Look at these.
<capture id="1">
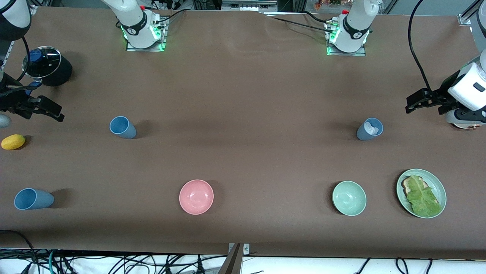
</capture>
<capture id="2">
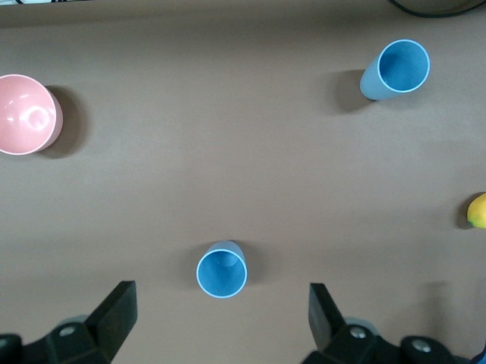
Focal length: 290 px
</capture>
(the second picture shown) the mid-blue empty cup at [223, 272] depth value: 0.536 m
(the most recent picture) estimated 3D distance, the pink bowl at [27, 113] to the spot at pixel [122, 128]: 0.176 m
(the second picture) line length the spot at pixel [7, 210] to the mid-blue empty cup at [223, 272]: 0.430 m
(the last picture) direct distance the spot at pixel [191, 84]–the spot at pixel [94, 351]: 0.510 m
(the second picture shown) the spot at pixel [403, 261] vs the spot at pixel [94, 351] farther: The spot at pixel [403, 261]
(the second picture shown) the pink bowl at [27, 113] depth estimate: 0.536 m
